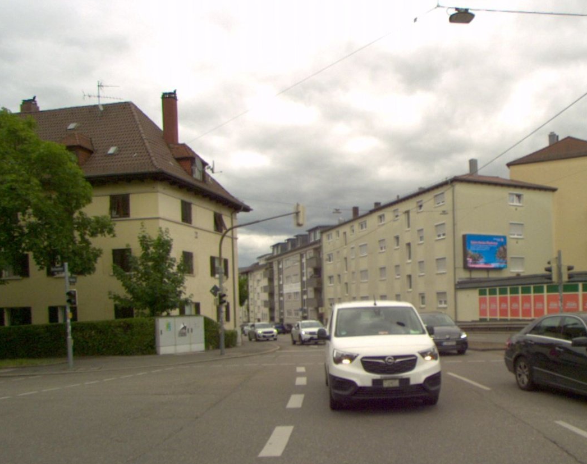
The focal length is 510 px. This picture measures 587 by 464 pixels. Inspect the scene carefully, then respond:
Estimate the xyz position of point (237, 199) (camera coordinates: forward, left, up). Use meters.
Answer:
(37.62, 3.45, 2.10)

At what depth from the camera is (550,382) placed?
7.49m

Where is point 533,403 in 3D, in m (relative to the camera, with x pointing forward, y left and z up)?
(7.71, -4.05, -2.82)

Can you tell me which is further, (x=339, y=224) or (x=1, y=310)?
(x=339, y=224)

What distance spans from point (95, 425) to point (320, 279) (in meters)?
61.1

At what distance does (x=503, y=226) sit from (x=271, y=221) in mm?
26769

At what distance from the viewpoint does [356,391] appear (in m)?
7.17

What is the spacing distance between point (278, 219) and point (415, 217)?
2757cm

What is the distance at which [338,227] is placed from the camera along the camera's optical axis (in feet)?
214

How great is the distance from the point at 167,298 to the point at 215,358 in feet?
14.1

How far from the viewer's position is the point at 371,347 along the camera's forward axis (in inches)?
307

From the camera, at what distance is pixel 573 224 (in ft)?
138

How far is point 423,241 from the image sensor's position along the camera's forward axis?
45.7 meters

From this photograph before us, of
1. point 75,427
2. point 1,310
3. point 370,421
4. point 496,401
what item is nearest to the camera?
point 370,421

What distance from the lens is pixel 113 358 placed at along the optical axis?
77.7 ft

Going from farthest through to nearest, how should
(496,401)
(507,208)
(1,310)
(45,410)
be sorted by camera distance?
(507,208), (1,310), (45,410), (496,401)

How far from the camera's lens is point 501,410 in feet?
24.1

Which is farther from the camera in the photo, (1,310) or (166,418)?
(1,310)

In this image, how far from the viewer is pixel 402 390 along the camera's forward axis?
7022mm

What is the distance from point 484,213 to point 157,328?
2822 centimetres

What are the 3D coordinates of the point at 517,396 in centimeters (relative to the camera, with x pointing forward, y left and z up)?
(841, -409, -292)

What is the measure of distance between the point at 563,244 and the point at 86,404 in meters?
42.4

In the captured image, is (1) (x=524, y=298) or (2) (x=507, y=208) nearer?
(1) (x=524, y=298)
